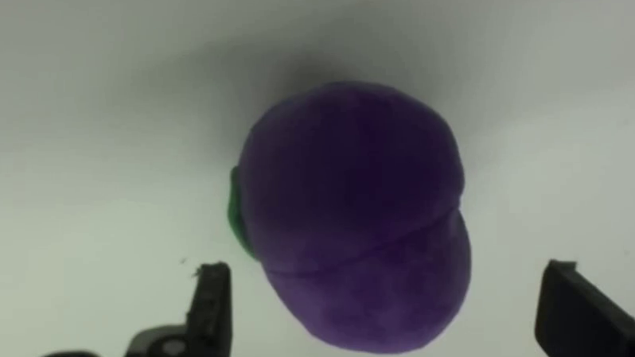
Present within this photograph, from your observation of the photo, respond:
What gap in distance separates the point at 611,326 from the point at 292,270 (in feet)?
0.249

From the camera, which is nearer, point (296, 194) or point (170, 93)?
point (296, 194)

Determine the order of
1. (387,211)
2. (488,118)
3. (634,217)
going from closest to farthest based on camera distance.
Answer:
(387,211), (488,118), (634,217)

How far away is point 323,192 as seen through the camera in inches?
5.80

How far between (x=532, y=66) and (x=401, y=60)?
4.4 cm

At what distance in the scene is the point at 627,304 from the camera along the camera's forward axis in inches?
9.73

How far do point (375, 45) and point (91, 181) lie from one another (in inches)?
4.28

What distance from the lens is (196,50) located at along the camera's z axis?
189 millimetres

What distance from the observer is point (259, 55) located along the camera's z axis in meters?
0.191

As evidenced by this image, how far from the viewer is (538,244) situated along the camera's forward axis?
0.231 meters

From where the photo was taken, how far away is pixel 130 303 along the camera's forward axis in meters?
0.224

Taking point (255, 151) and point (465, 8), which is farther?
point (465, 8)

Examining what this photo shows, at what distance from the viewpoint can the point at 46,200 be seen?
20.4 centimetres

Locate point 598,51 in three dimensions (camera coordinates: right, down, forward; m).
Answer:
(0.091, -0.041, 0.203)

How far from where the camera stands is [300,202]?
14.9cm

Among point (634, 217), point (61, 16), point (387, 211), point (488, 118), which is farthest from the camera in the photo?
point (634, 217)

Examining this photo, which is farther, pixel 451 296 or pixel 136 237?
pixel 136 237

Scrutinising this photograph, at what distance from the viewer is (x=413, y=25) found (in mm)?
193

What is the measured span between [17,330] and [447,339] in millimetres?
177

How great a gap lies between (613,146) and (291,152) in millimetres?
129

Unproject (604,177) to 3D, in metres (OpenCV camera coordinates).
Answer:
(0.103, 0.000, 0.222)

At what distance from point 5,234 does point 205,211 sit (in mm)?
75

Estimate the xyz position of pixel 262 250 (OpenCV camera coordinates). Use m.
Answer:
(-0.016, 0.020, 0.162)
